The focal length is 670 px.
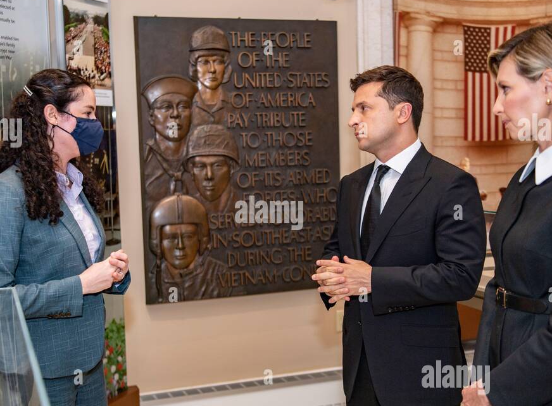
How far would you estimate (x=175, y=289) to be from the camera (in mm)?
4564

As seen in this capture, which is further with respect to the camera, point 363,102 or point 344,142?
point 344,142

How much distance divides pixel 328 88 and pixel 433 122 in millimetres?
1055

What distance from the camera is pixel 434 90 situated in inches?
214

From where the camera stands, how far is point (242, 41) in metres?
4.71

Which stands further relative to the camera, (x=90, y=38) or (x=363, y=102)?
(x=90, y=38)

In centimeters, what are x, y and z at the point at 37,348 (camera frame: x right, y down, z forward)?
(-80, 49, 222)

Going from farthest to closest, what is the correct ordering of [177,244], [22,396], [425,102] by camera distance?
[425,102]
[177,244]
[22,396]

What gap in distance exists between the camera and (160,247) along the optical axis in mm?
4541

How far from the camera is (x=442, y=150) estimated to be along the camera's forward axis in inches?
217

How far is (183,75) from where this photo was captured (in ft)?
15.1

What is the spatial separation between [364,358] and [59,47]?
2355 mm

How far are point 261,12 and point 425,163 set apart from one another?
2.65 m

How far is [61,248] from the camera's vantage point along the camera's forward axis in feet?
7.55

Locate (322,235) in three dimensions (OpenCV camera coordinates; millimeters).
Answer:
(346, 246, 4975)

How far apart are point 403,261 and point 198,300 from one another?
2.46 m

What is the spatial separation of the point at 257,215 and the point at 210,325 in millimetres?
855

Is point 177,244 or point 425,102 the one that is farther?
point 425,102

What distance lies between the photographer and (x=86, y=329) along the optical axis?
2.34m

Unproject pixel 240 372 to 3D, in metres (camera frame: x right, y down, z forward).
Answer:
(-0.26, 1.24, 4.82)

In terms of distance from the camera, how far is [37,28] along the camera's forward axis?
3.51m

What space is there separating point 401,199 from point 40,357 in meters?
1.40

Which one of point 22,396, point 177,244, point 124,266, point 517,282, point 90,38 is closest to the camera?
point 22,396
